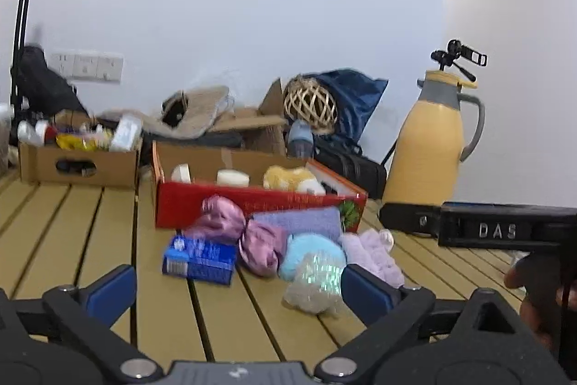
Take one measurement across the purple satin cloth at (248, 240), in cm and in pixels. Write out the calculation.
Actual size ~ 10.7 cm
Endpoints: (201, 215), (282, 258)
Apparent size = sqrt((282 - 201)**2 + (258 - 215)**2) = 92 px
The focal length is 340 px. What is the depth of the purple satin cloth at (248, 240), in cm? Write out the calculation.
Distance = focal length * actual size / apparent size = 340 * 10.7 / 92 = 39.5 cm
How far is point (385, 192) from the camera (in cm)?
63.4
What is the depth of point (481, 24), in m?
1.915
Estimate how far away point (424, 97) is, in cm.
56.8
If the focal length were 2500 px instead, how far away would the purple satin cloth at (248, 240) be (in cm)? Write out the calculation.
Distance = focal length * actual size / apparent size = 2500 * 10.7 / 92 = 290.8 cm
